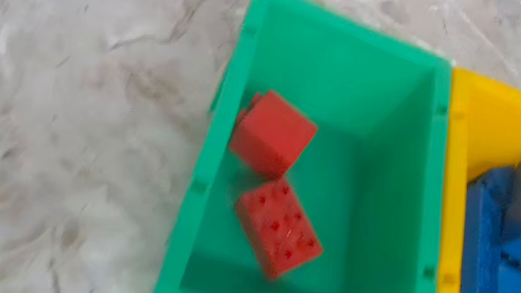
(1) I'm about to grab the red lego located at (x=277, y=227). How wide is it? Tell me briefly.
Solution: About 35 mm.
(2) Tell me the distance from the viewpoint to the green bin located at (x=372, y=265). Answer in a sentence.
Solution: It's roughly 263 mm from the lens.
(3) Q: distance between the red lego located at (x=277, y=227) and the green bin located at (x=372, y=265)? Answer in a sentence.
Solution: It comes to 55 mm.
